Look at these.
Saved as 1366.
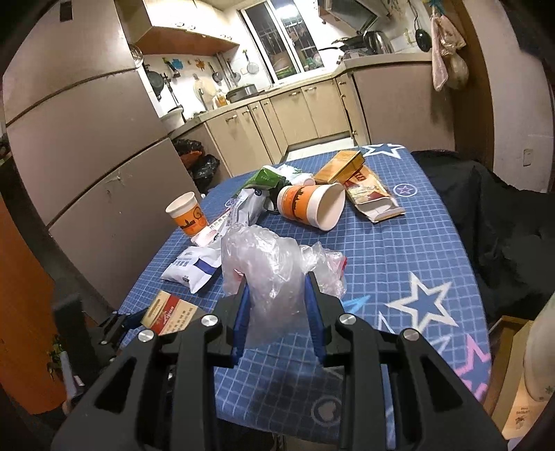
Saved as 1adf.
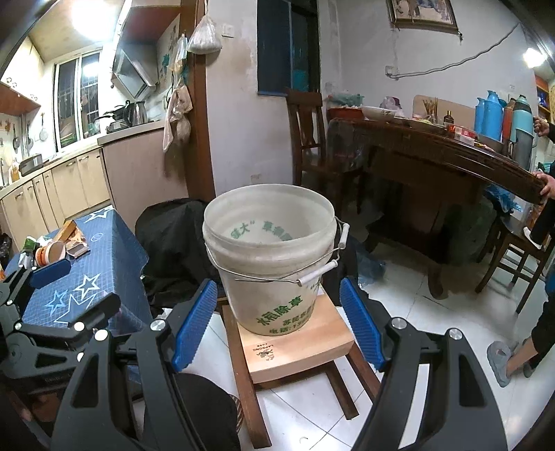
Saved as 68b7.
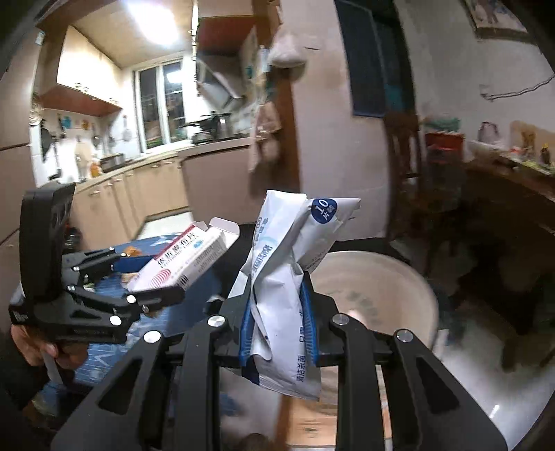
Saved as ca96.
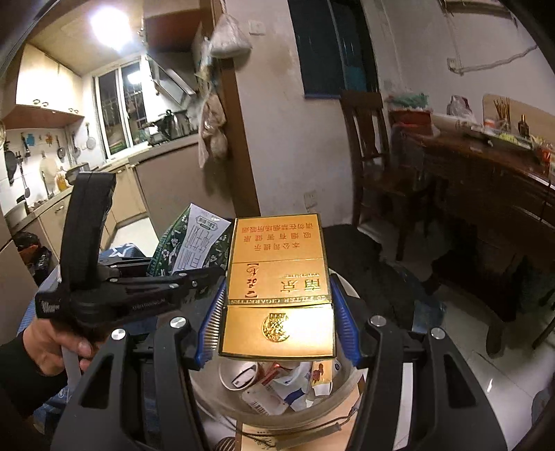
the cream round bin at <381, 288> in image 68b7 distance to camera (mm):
351
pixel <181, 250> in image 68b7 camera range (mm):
186
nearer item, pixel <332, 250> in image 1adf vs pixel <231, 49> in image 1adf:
pixel <332, 250> in image 1adf
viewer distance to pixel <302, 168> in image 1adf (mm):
1441
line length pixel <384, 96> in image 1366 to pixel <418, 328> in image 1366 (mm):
988
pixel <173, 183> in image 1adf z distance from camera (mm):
1194
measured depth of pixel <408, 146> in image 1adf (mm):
488
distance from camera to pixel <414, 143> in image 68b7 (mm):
1144
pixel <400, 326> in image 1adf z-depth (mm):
70
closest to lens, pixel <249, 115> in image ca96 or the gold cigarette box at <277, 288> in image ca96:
gold cigarette box at <277, 288> in image ca96
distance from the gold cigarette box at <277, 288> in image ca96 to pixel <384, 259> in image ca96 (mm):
1168
